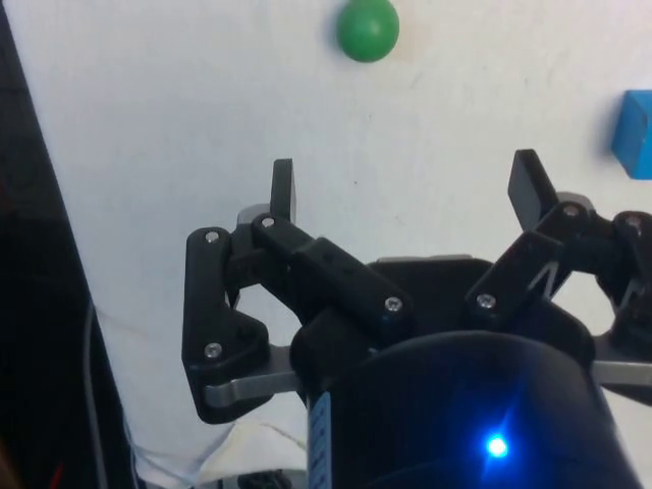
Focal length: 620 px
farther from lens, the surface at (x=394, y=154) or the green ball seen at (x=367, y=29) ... The surface at (x=394, y=154)
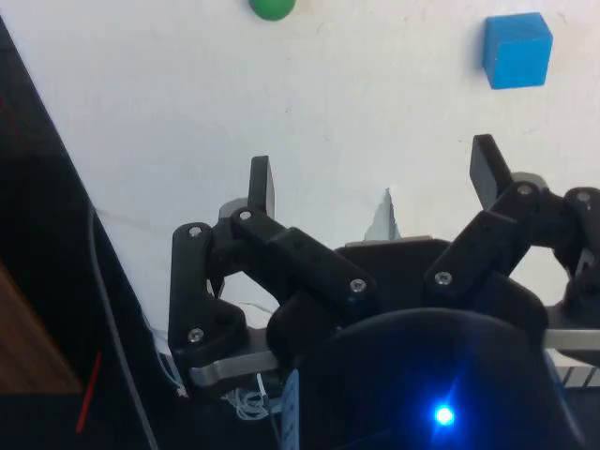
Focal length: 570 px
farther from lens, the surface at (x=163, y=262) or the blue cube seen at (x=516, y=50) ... The surface at (x=163, y=262)
